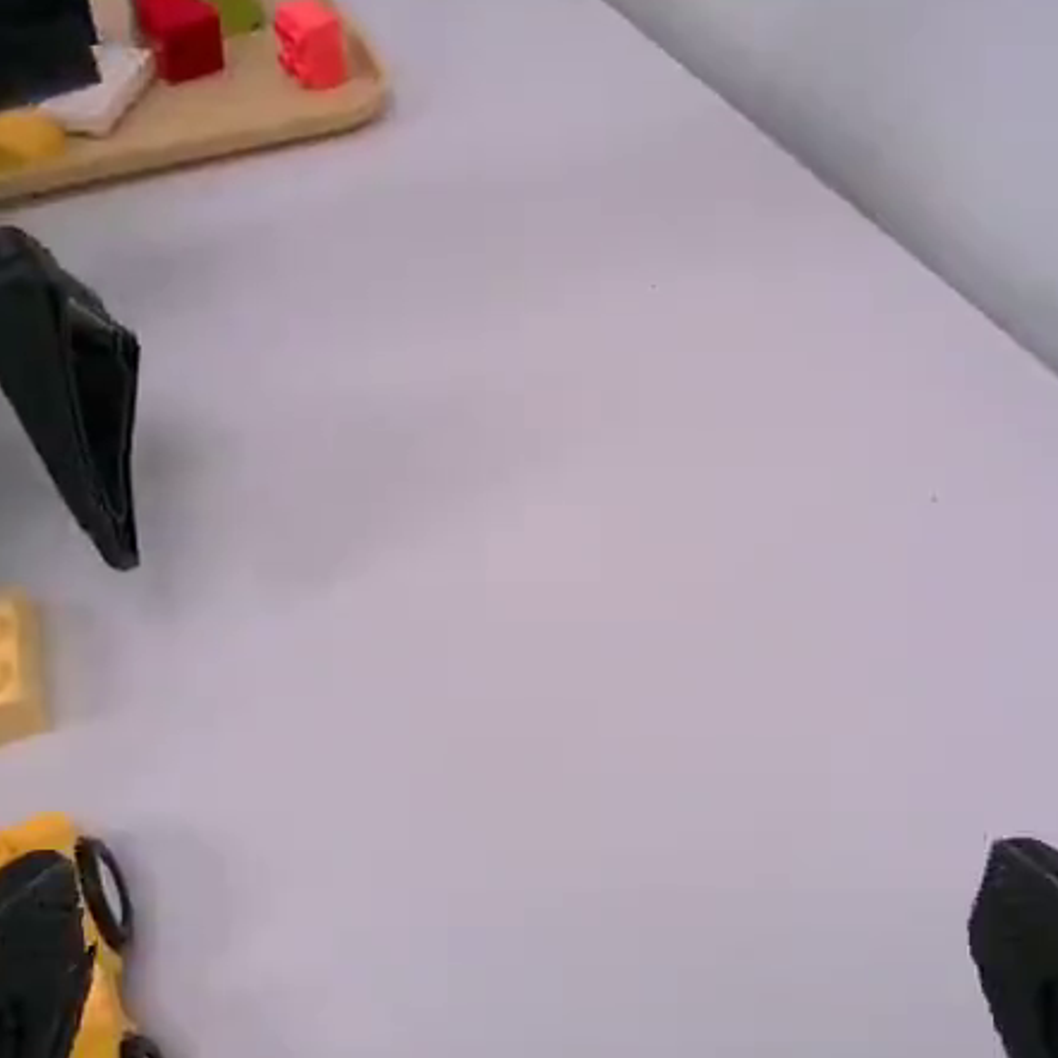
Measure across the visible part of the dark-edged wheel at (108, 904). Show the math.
Real size: about 2.6 cm
Opposite edges: (87, 839), (123, 948)
Apparent size = sqrt((123 - 87)^2 + (948 - 839)^2) = 115 px
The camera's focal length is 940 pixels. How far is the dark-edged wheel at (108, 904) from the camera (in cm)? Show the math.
Distance from the camera = focal length * real size / apparent size = 940 * 2.6 / 115 = 21.3 cm
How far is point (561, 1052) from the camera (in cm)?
21.6
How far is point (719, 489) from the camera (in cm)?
32.2
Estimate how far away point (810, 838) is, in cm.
24.8
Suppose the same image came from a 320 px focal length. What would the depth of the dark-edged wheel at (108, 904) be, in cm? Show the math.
Distance from the camera = focal length * real size / apparent size = 320 * 2.6 / 115 = 7.2 cm
